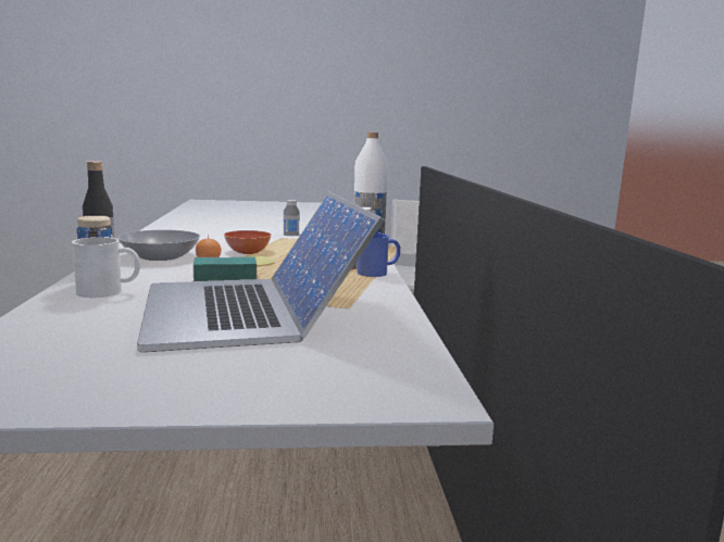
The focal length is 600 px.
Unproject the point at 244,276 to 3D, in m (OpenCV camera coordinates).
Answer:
(-0.247, 0.011, 1.251)

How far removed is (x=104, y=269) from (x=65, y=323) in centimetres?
16.1

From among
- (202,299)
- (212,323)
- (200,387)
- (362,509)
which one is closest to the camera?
(200,387)

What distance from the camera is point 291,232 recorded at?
5.838 feet

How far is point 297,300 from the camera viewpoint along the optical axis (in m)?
1.009

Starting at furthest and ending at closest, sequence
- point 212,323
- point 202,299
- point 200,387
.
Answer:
point 202,299, point 212,323, point 200,387

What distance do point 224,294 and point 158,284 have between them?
154 millimetres

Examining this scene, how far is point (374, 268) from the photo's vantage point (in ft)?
4.334

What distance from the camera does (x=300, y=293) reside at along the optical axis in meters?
1.014

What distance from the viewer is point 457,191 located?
1.978 meters

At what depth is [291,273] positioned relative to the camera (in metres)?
1.124

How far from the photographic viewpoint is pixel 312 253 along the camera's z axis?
1.082 metres

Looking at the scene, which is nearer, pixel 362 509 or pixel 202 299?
pixel 202 299

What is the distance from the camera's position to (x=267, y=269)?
1.358 m

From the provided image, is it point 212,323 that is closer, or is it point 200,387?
point 200,387

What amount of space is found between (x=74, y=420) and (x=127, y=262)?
78.9 centimetres

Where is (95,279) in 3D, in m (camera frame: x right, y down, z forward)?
(-0.486, 0.016, 1.093)

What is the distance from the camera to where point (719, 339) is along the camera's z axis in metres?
0.713

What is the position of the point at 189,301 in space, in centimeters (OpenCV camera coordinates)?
(-30.4, 5.4, 105.7)

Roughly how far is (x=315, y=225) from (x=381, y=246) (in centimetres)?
20.1

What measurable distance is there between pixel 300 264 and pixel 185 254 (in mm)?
497

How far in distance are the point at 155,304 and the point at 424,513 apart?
1.342 m
